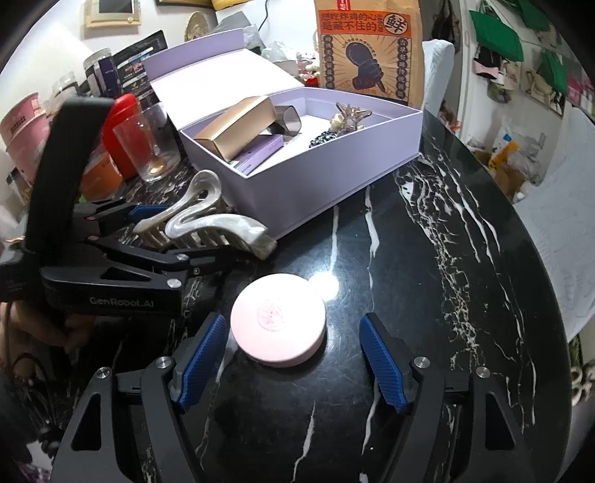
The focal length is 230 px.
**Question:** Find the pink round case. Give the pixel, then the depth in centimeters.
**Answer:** column 277, row 321, 11 centimetres

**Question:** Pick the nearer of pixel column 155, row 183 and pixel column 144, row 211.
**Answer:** Pixel column 144, row 211, I think.

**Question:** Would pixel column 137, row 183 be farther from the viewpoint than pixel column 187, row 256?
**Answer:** yes

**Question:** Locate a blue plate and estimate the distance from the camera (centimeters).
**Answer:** There isn't a blue plate in this view.

